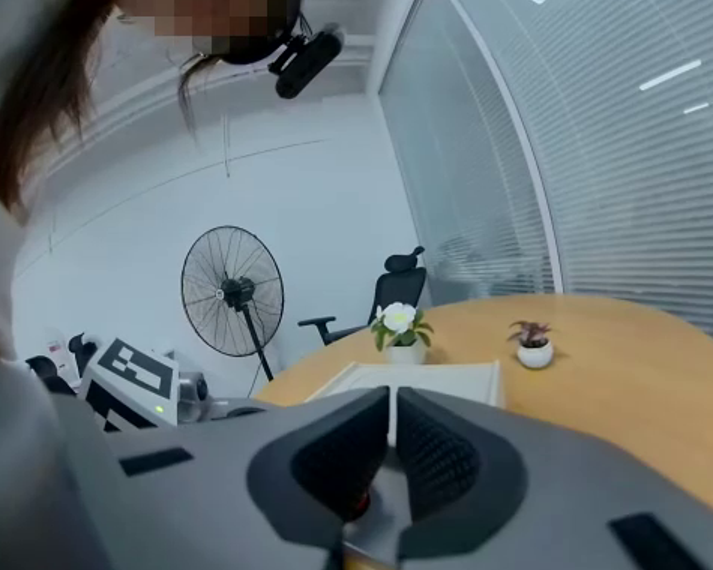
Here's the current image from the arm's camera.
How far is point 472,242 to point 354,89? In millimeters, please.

roughly 1916 mm

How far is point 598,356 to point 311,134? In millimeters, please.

roughly 2230 mm

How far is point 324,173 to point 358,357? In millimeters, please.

roughly 1603 mm

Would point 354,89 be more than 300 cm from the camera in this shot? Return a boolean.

false

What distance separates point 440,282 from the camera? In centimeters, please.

roughly 149.0 cm

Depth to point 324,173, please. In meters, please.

roughly 1.754 m

